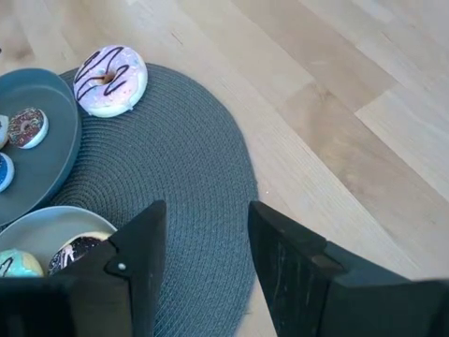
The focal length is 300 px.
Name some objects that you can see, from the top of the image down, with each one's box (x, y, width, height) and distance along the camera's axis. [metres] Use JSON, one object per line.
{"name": "pink donut", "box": [74, 45, 74, 72], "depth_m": 0.313}
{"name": "brown sprinkled donut", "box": [8, 108, 41, 41], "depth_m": 0.340}
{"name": "dark chocolate donut", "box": [48, 232, 56, 43], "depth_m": 0.254}

